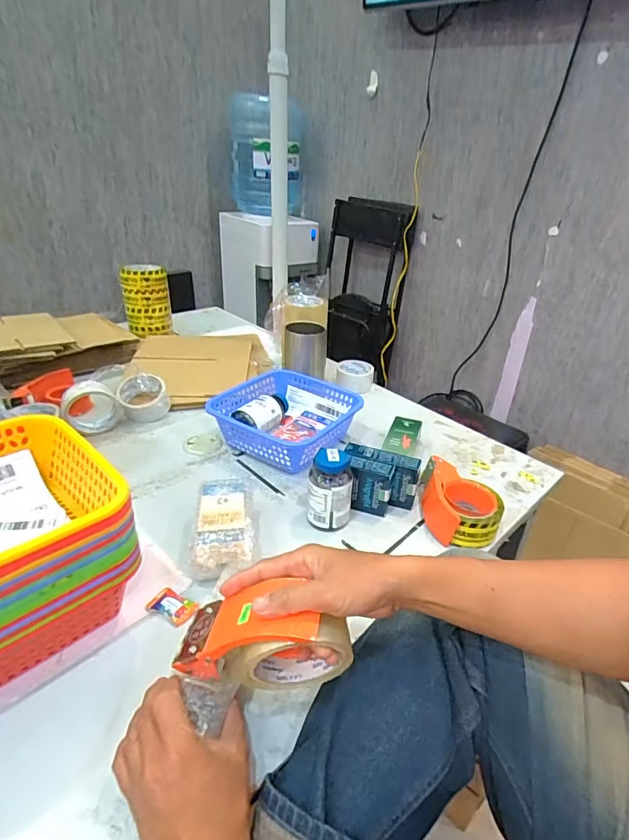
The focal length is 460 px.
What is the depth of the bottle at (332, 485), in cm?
67.3
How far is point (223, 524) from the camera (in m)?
0.581
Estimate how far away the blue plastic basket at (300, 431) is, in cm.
86.1
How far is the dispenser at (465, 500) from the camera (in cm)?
71.6
